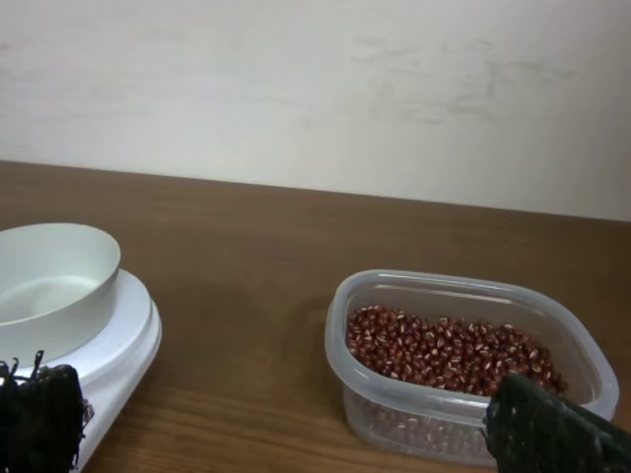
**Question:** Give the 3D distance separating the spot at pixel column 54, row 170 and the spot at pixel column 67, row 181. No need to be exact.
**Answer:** About 6 centimeters.

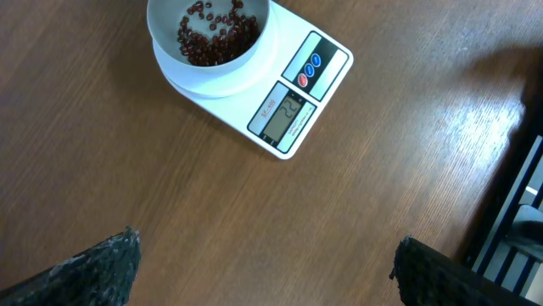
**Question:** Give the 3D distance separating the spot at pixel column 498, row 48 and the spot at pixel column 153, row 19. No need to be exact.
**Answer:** About 40 centimeters.

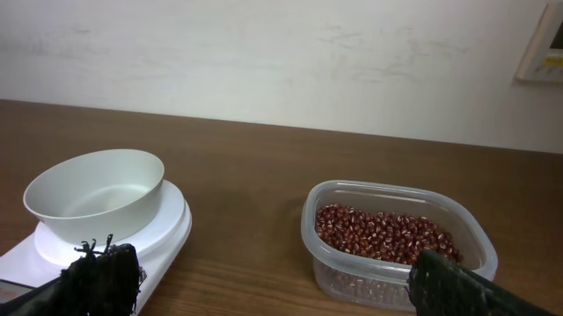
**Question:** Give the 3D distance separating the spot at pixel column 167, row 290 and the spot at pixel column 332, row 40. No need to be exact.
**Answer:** About 49 centimeters.

